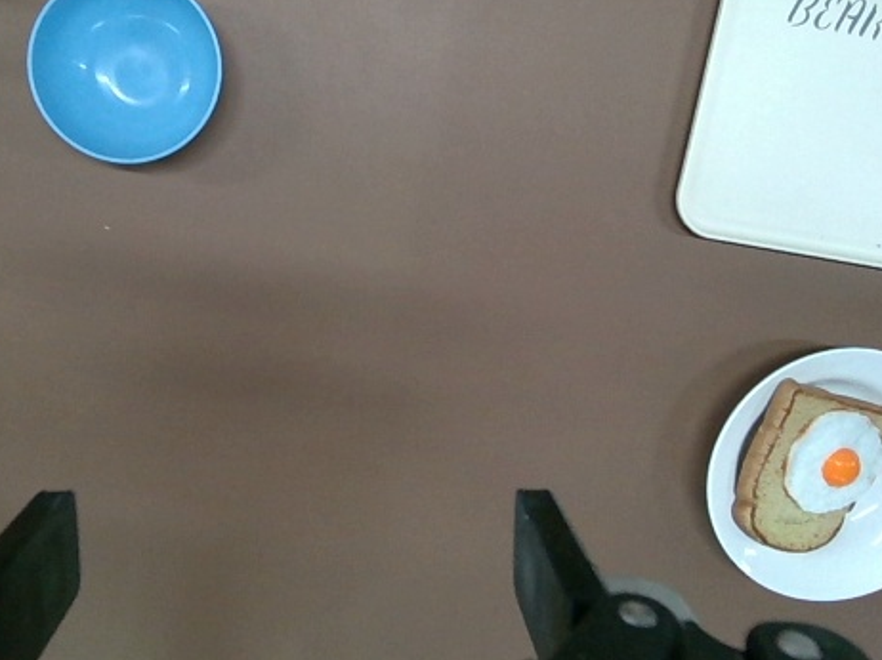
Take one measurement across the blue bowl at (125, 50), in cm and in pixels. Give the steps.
Physical span ~ 13.3 cm
Edge pixels: (29, 65), (220, 65)
Apparent span = 220 - 29 = 191 px
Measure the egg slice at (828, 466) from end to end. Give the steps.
Physical span ~ 8.7 cm
Edge pixels: (795, 500), (872, 423)
Apparent span = sqrt((872 - 795)**2 + (500 - 423)**2) = 109 px
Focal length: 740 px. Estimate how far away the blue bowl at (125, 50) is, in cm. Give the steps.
Depth = focal length * physical span / apparent span = 740 * 13.3 / 191 = 51.5 cm
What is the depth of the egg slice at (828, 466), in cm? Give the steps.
Depth = focal length * physical span / apparent span = 740 * 8.7 / 109 = 59.1 cm
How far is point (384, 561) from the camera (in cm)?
62.4
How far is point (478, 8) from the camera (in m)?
0.568
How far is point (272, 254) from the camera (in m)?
0.586
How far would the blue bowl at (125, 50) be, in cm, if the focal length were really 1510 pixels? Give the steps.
Depth = focal length * physical span / apparent span = 1510 * 13.3 / 191 = 105.1 cm
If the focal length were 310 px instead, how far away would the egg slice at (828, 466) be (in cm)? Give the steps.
Depth = focal length * physical span / apparent span = 310 * 8.7 / 109 = 24.7 cm
